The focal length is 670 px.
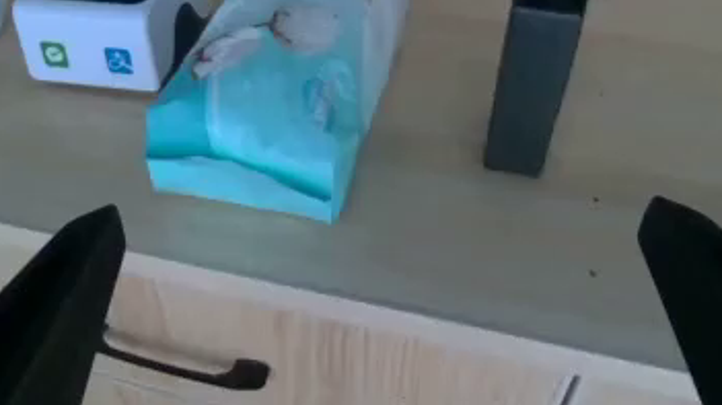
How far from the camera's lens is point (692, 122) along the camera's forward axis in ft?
1.469

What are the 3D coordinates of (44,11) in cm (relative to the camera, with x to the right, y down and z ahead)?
(-19.8, -11.9, 42.2)

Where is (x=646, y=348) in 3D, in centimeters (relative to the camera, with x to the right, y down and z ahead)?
(13.7, 7.1, 32.6)

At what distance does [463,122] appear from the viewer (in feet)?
1.477

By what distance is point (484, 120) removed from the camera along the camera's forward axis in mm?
451

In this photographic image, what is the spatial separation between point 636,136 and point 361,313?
222 mm

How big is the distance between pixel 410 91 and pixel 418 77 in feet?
0.058

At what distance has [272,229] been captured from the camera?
379 mm

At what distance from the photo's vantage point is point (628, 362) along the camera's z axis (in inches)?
12.61

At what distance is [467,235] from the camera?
38.0cm

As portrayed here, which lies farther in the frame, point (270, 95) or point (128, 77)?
point (128, 77)

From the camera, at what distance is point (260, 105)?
33.3 cm

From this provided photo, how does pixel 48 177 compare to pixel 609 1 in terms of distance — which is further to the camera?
pixel 609 1

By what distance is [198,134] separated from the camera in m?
0.332

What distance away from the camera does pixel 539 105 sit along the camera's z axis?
0.359 m

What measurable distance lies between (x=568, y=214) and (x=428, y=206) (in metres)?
0.079

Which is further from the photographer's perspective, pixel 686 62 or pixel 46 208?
pixel 686 62

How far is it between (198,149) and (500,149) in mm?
168

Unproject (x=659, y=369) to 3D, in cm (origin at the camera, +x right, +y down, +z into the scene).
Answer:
(13.8, 7.8, 31.3)

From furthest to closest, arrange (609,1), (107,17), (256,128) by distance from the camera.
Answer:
(609,1) → (107,17) → (256,128)

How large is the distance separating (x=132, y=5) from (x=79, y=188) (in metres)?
0.116

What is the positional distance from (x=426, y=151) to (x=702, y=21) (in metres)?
0.258

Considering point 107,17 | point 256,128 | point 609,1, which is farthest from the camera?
point 609,1
